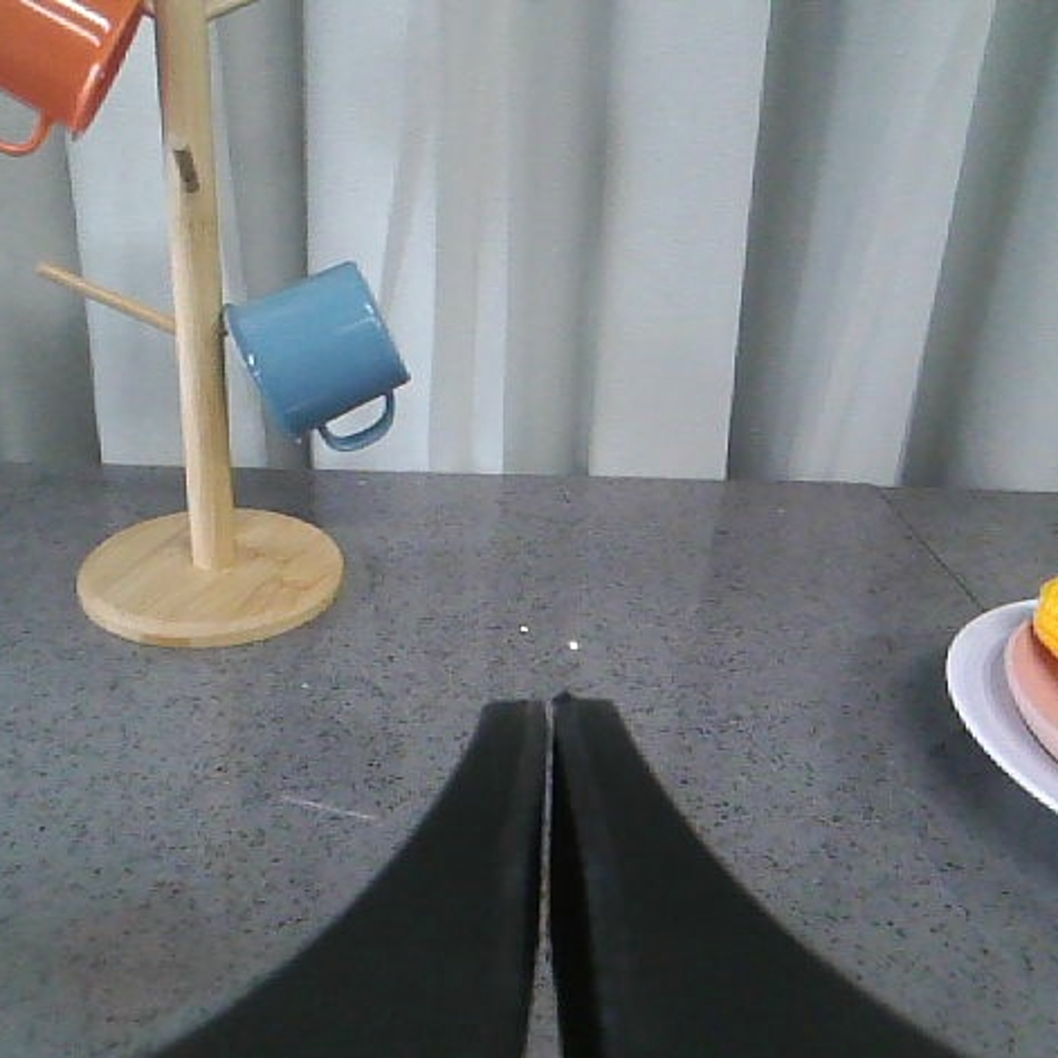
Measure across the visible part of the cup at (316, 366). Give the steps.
Real size ≈ 6.5 cm
Edge pixels: (261, 392), (388, 334)
Size in the image = √((388 − 261)² + (392 − 334)²) = 140 px
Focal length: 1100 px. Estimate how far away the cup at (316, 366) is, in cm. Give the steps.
Distance from the camera = focal length × real size ÷ size in the image = 1100 × 6.5 ÷ 140 = 51.1 cm
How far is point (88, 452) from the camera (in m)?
0.73
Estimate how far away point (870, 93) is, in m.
0.66
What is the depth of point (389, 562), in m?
0.62
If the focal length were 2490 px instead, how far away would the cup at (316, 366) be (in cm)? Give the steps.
Distance from the camera = focal length × real size ÷ size in the image = 2490 × 6.5 ÷ 140 = 115.6 cm
